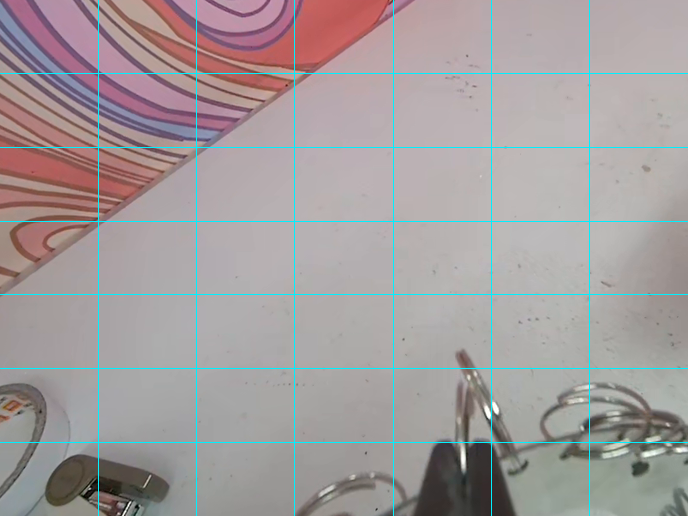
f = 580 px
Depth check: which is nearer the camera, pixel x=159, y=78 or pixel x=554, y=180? Closer: pixel x=554, y=180
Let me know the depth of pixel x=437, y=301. That's 0.41 meters.
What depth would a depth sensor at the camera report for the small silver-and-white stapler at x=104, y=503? Close to 0.39 meters.
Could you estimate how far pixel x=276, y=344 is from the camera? Estimated at 0.44 meters.
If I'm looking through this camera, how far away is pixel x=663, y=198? Estimated at 0.40 meters.
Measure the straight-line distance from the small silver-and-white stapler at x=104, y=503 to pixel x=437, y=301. I'd say 0.22 meters.
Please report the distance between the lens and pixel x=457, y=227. It's roughly 0.45 meters from the lens.
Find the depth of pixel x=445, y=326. Depth: 0.40 meters.
